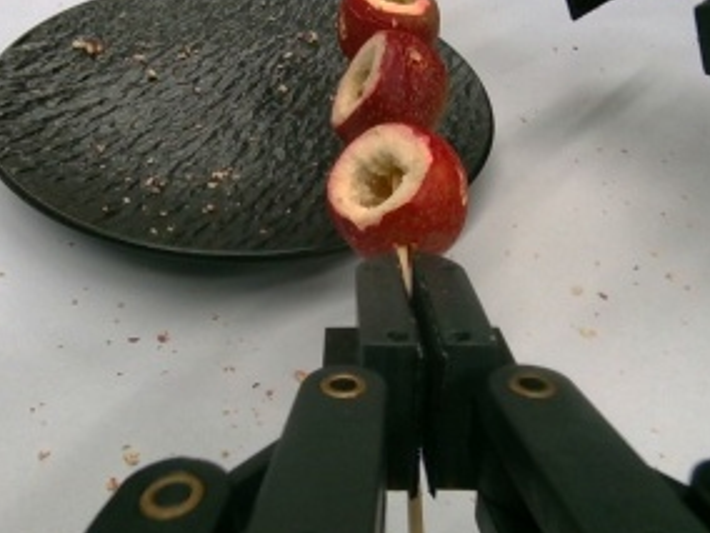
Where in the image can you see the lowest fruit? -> (428, 211)
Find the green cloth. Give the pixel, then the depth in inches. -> no green cloth in view
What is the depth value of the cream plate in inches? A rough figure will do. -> can't see any cream plate
